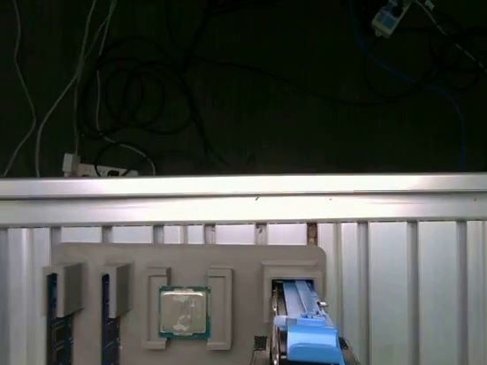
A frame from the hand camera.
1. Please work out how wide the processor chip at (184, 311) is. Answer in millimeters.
36 millimeters
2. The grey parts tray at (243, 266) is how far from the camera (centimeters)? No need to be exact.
26 centimeters
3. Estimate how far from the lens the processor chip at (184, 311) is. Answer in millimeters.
251 millimeters
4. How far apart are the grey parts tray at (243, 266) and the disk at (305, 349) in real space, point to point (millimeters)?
151 millimeters
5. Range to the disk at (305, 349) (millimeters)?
118 millimeters
